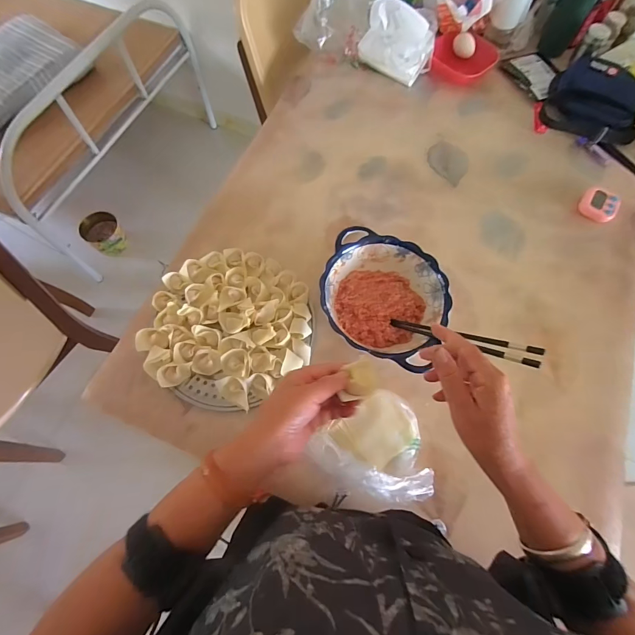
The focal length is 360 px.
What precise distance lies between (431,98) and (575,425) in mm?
724

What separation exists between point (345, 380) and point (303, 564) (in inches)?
7.15

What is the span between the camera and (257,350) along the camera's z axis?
560mm

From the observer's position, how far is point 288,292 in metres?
0.601

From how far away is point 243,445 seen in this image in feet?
1.071

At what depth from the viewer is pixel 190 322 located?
575mm

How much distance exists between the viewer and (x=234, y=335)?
1.862ft

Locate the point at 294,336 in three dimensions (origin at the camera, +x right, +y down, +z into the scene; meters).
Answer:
(-0.038, 0.030, 0.581)

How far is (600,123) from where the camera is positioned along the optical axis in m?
0.770

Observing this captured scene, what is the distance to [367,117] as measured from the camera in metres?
0.776

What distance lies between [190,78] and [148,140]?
41.2cm

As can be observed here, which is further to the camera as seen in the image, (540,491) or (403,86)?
(403,86)

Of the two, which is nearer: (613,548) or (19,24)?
(613,548)

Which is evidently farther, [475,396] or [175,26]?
[175,26]

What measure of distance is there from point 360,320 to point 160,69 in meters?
1.502

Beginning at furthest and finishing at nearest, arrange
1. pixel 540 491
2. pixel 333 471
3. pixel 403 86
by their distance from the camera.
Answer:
pixel 403 86, pixel 333 471, pixel 540 491

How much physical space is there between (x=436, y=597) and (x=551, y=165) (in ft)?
2.738

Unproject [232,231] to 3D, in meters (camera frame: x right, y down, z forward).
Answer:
(-0.159, -0.160, 0.659)

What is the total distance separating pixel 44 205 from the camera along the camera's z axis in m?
1.182

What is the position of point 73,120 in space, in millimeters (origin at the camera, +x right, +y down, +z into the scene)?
(-796, -645, 1141)

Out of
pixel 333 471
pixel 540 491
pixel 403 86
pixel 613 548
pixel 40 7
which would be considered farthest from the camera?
pixel 40 7

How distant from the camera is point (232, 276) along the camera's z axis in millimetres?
603

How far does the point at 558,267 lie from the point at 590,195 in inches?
7.13
